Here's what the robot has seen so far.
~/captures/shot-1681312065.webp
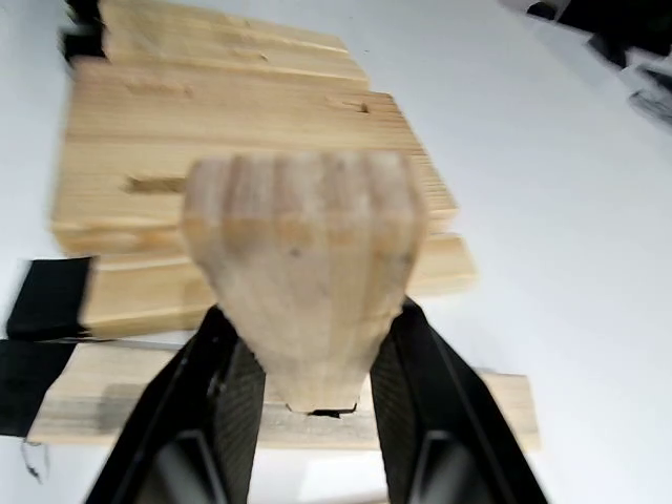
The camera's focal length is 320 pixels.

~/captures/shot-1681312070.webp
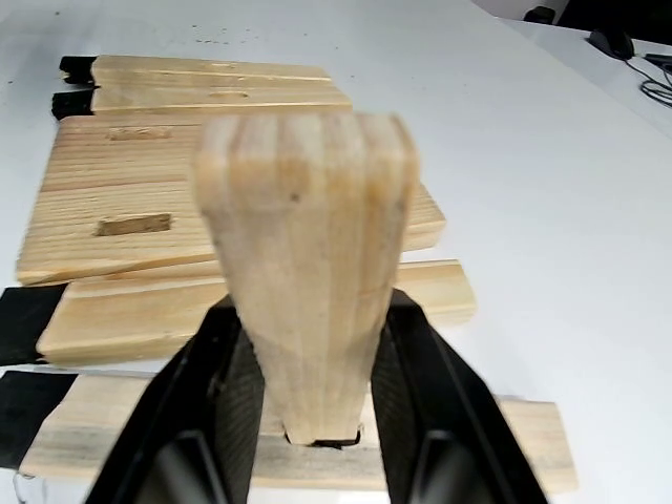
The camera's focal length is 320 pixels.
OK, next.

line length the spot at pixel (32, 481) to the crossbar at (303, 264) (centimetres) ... 13.0
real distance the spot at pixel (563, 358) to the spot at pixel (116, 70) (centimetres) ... 35.9
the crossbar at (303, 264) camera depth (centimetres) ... 5.3
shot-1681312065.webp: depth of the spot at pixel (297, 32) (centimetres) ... 30.3
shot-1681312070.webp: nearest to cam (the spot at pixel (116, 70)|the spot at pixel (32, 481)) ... spot at pixel (32, 481)
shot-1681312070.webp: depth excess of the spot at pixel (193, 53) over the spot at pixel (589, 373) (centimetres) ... 16.1
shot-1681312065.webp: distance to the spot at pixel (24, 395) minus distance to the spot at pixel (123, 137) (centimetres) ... -5.7
